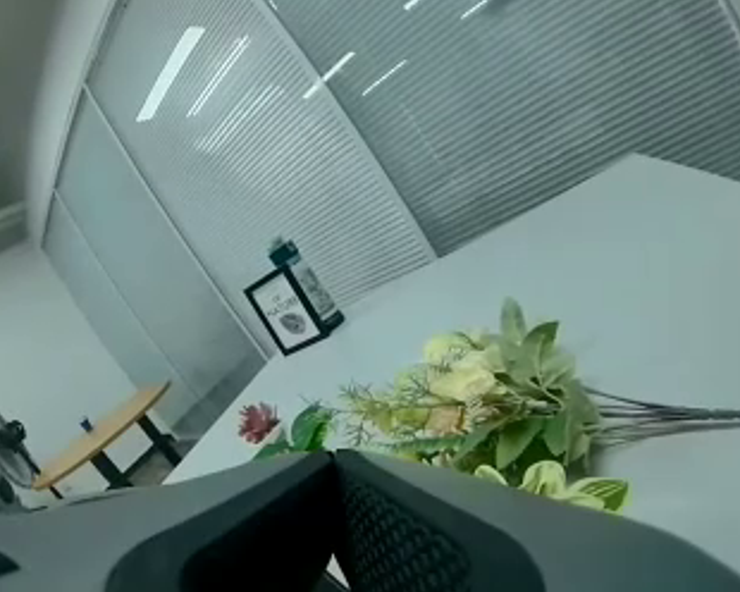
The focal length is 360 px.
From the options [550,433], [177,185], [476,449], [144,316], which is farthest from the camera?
[144,316]

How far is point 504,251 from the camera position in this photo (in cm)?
65.4

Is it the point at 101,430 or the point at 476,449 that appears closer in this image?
the point at 476,449

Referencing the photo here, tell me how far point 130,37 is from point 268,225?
44.86 inches

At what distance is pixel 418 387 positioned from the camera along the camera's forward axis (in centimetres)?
28.1

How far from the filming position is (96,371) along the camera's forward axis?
9.485 feet

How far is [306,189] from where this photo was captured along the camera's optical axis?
1.244 metres

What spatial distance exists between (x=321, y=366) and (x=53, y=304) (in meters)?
3.594

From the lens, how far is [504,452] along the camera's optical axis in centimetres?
21.6

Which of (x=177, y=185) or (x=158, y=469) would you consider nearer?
(x=177, y=185)

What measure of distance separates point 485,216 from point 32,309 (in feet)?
12.706

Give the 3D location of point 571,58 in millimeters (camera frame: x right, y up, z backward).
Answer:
(525, 591, -754)

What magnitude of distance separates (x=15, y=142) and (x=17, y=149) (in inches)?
2.58

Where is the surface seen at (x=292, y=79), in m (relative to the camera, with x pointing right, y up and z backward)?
(-0.248, 0.714, -1.054)

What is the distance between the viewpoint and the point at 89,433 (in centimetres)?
173.1

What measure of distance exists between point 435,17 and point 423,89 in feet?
0.662

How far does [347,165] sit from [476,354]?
0.973m

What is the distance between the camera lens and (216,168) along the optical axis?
1.370m

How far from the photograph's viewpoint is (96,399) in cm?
281.8

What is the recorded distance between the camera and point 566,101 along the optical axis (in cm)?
81.4

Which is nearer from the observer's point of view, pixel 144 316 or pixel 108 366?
pixel 144 316

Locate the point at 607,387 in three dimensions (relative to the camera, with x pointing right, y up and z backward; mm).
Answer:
(193, -76, -265)

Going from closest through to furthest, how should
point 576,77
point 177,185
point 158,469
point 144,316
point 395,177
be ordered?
1. point 576,77
2. point 395,177
3. point 177,185
4. point 144,316
5. point 158,469
